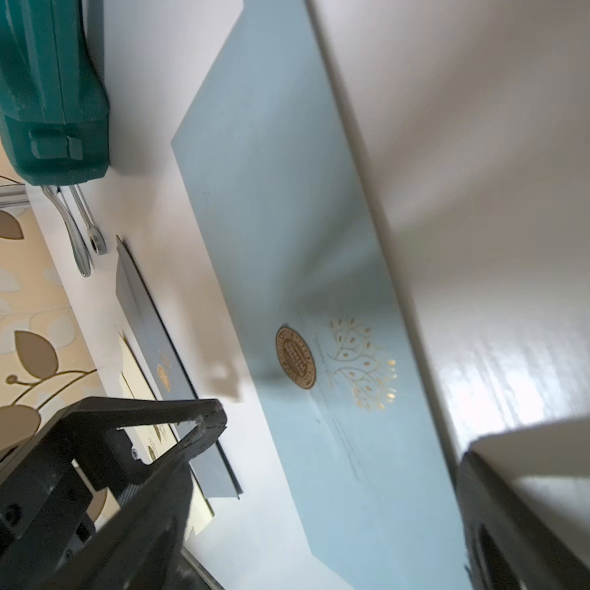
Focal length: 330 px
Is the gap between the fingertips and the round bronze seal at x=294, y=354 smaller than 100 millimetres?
Yes.
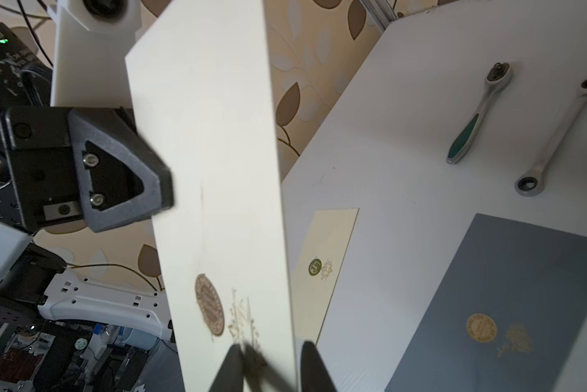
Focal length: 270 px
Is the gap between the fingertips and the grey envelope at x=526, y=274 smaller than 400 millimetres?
Yes.
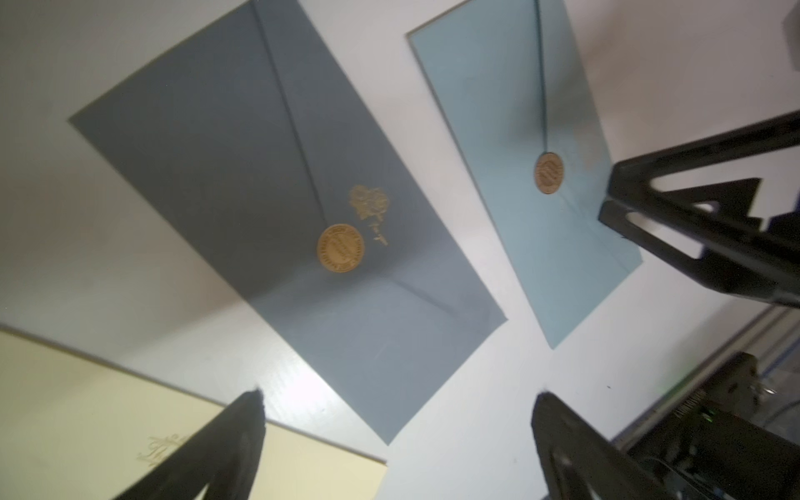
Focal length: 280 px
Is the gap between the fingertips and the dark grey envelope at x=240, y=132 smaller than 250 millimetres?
Yes.
